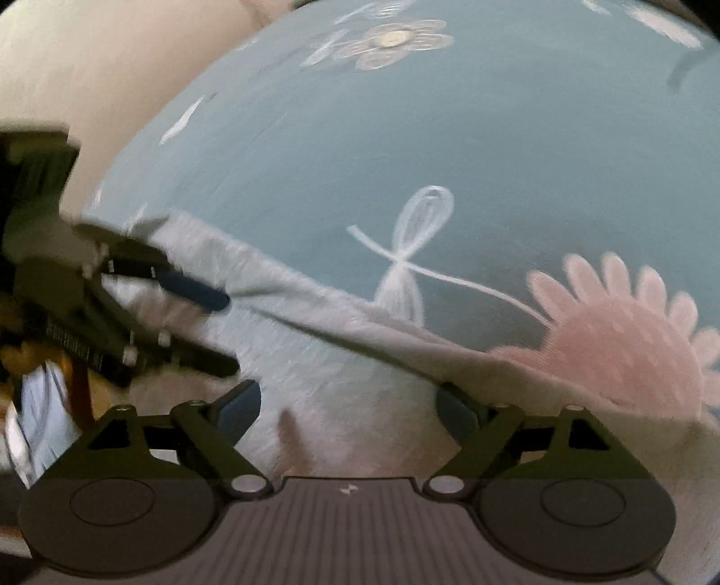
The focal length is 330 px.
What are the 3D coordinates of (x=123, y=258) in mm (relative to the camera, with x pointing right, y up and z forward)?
(-162, 37, 203)

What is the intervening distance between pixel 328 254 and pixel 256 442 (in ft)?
0.419

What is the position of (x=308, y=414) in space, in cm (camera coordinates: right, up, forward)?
(-2.2, -5.7, 17.8)

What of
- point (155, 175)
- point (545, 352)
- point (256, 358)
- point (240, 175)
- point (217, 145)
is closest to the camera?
point (545, 352)

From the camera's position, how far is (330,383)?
18.1 centimetres

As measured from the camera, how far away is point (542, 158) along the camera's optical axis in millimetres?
184

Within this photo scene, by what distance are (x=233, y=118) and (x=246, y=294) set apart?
341mm

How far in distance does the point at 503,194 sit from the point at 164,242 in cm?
33.2

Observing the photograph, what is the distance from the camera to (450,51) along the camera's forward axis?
285 mm

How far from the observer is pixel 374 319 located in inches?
7.21

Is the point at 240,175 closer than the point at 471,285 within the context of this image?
No

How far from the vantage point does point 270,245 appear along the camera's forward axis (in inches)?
9.84

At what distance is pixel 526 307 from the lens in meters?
0.154

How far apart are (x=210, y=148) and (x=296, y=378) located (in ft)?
1.227

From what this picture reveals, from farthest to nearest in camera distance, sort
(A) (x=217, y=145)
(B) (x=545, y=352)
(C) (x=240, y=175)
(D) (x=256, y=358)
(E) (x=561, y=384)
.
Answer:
(A) (x=217, y=145), (C) (x=240, y=175), (D) (x=256, y=358), (B) (x=545, y=352), (E) (x=561, y=384)

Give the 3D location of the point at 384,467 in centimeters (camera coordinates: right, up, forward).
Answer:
(1.7, -7.5, 15.0)

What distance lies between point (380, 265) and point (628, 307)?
0.479ft

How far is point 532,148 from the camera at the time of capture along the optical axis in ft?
0.624

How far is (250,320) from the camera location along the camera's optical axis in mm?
225

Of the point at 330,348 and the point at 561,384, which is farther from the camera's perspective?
the point at 330,348

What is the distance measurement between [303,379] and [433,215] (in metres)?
0.126

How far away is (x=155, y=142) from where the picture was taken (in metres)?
0.585

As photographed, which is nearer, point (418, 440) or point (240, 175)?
point (418, 440)
